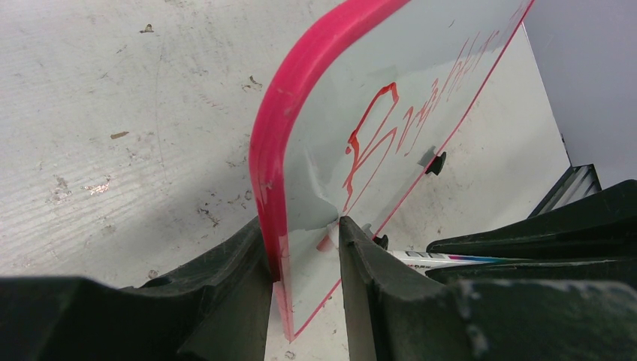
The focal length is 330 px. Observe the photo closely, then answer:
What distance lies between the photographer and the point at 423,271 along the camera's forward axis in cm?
21.2

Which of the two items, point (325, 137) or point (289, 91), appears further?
point (325, 137)

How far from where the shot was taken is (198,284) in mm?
70

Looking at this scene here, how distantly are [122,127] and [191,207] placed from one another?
0.080 m

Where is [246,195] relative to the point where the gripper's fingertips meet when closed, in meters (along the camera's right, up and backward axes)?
(-0.058, 0.007, -0.144)

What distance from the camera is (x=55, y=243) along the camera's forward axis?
21.8 centimetres

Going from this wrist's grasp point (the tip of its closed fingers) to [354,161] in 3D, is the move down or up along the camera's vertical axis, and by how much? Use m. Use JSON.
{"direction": "up", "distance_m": 0.025}

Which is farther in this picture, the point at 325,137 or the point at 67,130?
the point at 67,130

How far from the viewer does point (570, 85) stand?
0.669m

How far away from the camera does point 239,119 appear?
0.970 ft

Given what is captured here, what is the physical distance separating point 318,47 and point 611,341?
59mm

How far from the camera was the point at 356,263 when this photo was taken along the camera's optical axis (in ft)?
0.292

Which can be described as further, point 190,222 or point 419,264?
point 190,222

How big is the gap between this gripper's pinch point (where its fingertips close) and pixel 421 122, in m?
0.089

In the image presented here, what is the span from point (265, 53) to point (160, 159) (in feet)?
0.472

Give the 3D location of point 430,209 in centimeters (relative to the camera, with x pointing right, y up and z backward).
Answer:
(14.9, -3.2, -42.3)

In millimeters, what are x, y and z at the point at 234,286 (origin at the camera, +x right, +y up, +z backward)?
(-20, -25, -80)

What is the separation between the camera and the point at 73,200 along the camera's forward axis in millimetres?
225

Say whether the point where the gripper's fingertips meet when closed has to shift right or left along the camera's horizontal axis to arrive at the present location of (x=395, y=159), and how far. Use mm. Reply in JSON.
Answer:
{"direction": "right", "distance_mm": 50}

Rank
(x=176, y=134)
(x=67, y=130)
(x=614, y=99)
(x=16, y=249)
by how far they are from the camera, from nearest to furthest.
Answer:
1. (x=16, y=249)
2. (x=67, y=130)
3. (x=176, y=134)
4. (x=614, y=99)

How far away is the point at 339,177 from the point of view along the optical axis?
4.58 inches

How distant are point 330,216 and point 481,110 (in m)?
0.469

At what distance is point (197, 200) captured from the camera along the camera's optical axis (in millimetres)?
270

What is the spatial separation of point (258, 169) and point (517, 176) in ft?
1.937

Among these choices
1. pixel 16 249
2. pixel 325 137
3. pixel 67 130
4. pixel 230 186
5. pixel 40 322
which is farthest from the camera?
pixel 230 186

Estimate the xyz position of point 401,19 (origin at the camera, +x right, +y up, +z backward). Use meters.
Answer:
(0.022, 0.043, -0.084)

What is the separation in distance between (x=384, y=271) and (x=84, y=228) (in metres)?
0.232
